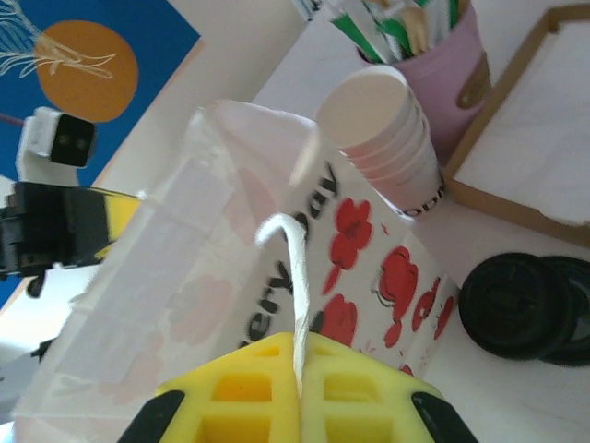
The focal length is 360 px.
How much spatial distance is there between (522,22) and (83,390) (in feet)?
1.884

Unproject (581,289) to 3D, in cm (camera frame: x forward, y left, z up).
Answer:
(27.4, -22.0, -5.2)

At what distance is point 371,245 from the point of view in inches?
8.23

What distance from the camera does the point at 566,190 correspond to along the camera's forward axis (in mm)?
302

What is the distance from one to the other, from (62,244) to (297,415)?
0.292 meters

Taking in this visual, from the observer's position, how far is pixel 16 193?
267 millimetres

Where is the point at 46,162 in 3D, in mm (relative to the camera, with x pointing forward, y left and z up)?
(292, 201, 48)

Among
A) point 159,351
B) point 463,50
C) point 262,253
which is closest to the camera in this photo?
point 262,253

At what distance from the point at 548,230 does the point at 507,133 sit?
10.6cm

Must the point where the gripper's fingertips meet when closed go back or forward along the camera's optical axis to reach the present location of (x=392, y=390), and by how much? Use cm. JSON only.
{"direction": "back", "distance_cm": 3.0}

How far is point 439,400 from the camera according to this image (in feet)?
0.200

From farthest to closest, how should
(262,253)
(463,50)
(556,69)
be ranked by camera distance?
(556,69)
(463,50)
(262,253)

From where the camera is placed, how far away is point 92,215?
27.8 centimetres

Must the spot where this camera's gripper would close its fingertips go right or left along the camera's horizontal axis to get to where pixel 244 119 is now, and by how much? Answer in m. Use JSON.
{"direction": "left", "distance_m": 0.030}

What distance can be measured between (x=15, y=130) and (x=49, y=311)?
14.01 inches

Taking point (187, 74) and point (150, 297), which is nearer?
point (150, 297)

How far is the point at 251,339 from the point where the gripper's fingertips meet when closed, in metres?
0.059

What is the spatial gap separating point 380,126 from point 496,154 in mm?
149

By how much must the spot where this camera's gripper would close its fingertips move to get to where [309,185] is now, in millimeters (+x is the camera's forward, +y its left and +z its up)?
(62, -6, 49)

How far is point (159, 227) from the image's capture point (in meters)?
0.233

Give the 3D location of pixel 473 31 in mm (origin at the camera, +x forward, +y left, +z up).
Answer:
(303, -152, 160)

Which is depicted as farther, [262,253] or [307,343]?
[262,253]

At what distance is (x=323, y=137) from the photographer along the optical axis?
0.517 ft

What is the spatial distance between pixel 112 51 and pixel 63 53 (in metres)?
0.077

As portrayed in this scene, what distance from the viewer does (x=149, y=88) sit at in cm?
68.1

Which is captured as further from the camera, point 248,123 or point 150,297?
point 150,297

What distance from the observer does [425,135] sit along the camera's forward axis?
0.313 m
